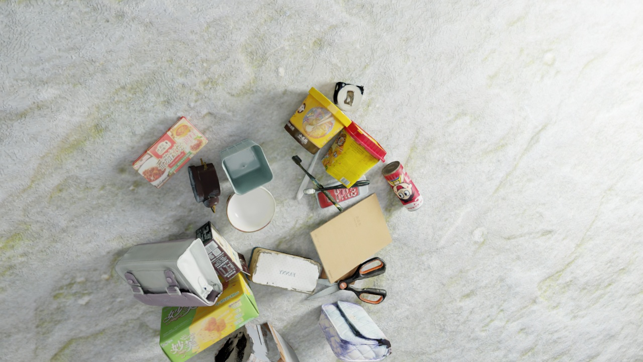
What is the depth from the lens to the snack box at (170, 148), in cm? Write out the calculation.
Edge pixels: (144, 177), (196, 128)
Real size across the line of sight ~ 15.5 cm
Size in pixels = sqrt((196 - 144)**2 + (177 - 128)**2) = 71 px
Focal length ~ 460 px
Distance = focal length * real size / size in pixels = 460 * 15.5 / 71 = 100.4 cm
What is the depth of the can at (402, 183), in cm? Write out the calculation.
Edge pixels: (387, 163), (418, 209)
Real size across the line of sight ~ 14.0 cm
Size in pixels = sqrt((418 - 387)**2 + (209 - 163)**2) = 55 px
Distance = focal length * real size / size in pixels = 460 * 14.0 / 55 = 117.1 cm
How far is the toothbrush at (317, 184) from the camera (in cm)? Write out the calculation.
Edge pixels: (293, 156), (343, 210)
Real size across the line of sight ~ 17.8 cm
Size in pixels = sqrt((343 - 293)**2 + (210 - 156)**2) = 74 px
Distance = focal length * real size / size in pixels = 460 * 17.8 / 74 = 110.6 cm
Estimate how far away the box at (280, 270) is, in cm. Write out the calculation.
Edge pixels: (249, 263), (318, 278)
Real size across the line of sight ~ 17.4 cm
Size in pixels = sqrt((318 - 249)**2 + (278 - 263)**2) = 71 px
Distance = focal length * real size / size in pixels = 460 * 17.4 / 71 = 112.7 cm
